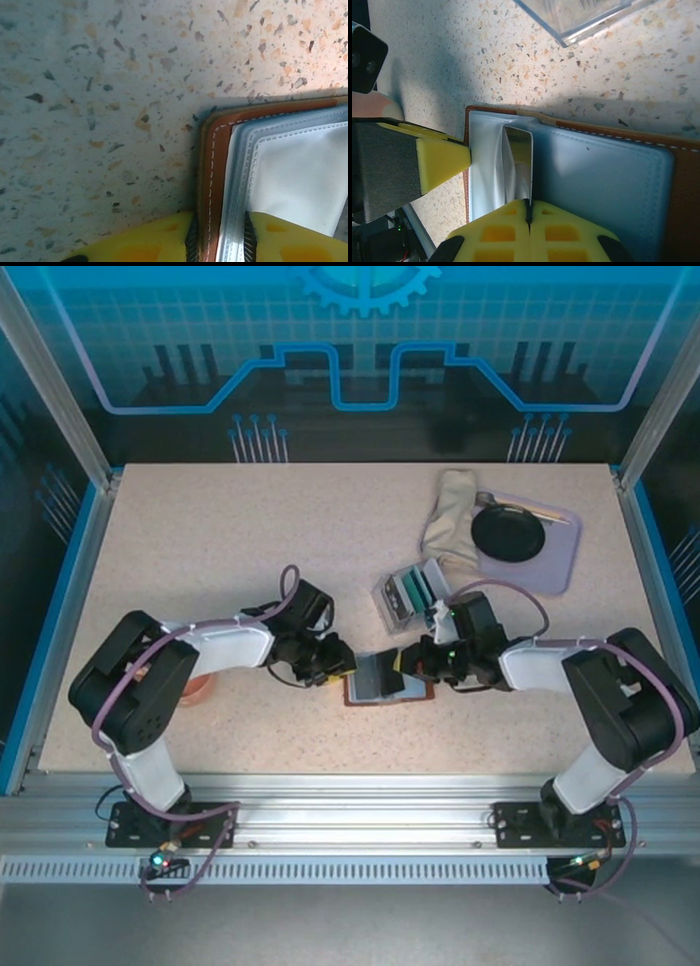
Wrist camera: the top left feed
sideways offset of the holder located at <239, 157> from fingertips: Right by 5mm
hand-cam up/down offset from the gripper's centerline to the holder located at <239, 157>: Up by 26mm
